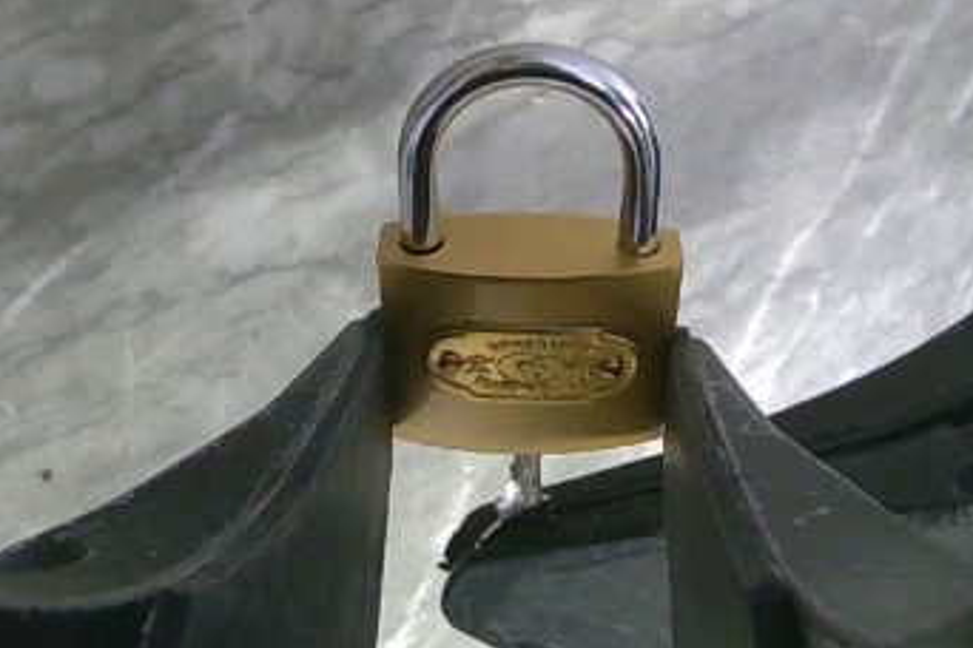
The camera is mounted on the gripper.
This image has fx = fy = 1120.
I'd like to know the width of the small brass padlock seen at (527, 319).
=> 3.7 cm
